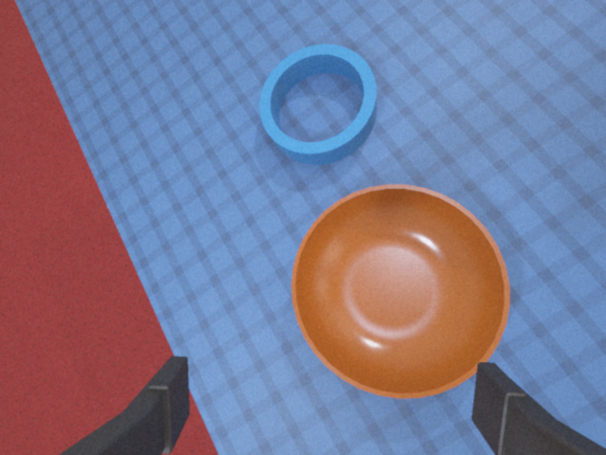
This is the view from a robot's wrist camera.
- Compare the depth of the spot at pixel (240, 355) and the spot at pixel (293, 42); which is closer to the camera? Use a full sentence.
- Between the spot at pixel (240, 355) and the spot at pixel (293, 42), the one closer to the camera is the spot at pixel (240, 355).
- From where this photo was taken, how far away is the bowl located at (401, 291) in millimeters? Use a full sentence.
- The bowl located at (401, 291) sits 245 mm from the camera.
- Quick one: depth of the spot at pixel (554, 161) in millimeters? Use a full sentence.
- From where the picture was taken, the spot at pixel (554, 161) is about 241 mm away.
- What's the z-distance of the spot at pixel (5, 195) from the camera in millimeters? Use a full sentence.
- The spot at pixel (5, 195) lies at roughly 1482 mm from the camera.
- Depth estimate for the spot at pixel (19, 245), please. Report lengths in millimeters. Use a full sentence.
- Relative to the camera, the spot at pixel (19, 245) sits at a depth of 1411 mm.
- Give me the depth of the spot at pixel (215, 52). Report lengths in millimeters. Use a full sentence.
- The spot at pixel (215, 52) has a depth from the camera of 330 mm.
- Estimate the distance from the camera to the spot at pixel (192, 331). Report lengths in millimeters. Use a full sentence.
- Looking through the camera, the spot at pixel (192, 331) is about 282 mm away.
